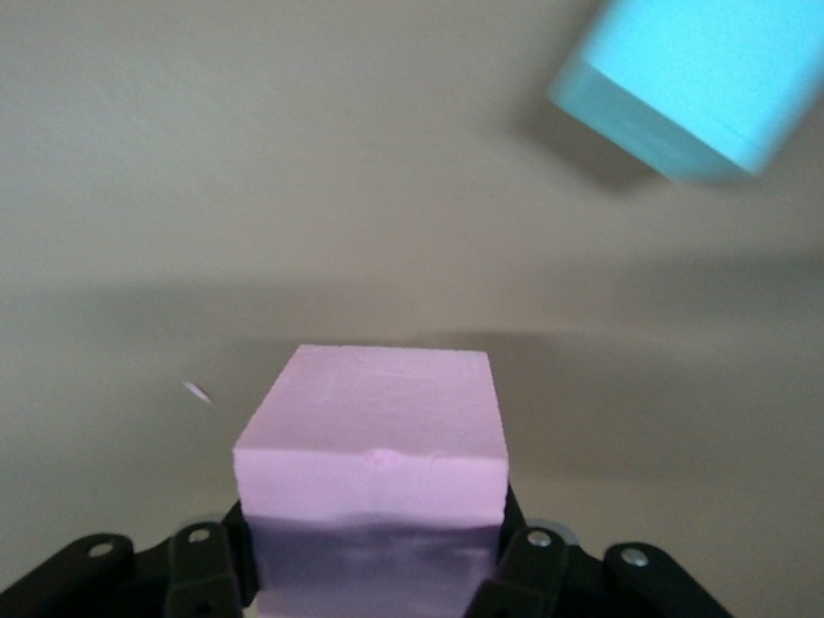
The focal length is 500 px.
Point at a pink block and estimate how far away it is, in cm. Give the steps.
Pixel: (374, 469)
Edge pixels: (238, 481), (506, 481)
Size in pixels = 506 − 238 = 268 px
Physical size ≈ 6.1 cm
Distance from the camera = focal length × physical size ÷ size in pixels = 500 × 6.1 ÷ 268 = 11.4 cm
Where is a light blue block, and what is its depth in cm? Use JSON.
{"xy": [699, 86], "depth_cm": 15.4}
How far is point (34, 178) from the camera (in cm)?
23.3
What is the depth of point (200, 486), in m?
0.27
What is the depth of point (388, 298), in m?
0.24
